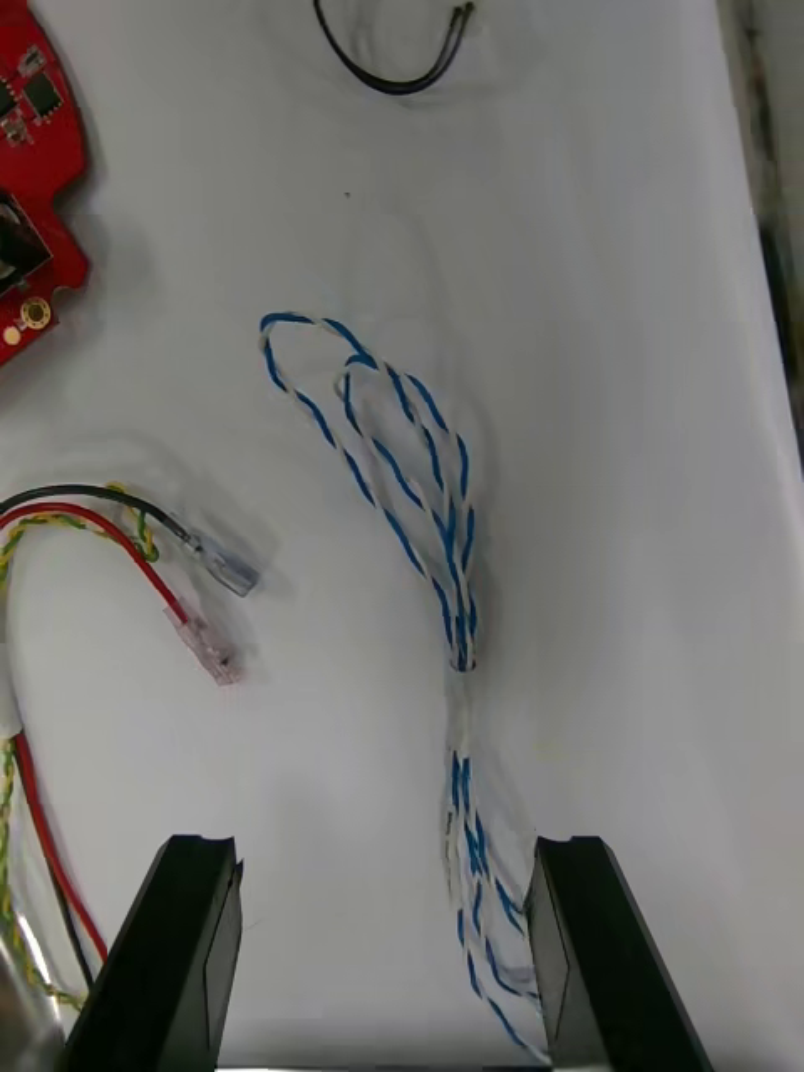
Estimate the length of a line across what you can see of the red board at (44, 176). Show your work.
Real size ≈ 5.3 cm
Endpoints: (44, 34), (44, 330)
Size in the image = 330 − 34 = 296 px
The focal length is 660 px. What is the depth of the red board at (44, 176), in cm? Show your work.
Distance from the camera = focal length × real size ÷ size in the image = 660 × 5.3 ÷ 296 = 11.8 cm
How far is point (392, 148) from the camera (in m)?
0.114
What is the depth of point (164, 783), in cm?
16.0
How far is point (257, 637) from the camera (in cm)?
14.4
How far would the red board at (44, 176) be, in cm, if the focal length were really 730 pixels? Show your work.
Distance from the camera = focal length × real size ÷ size in the image = 730 × 5.3 ÷ 296 = 13.1 cm
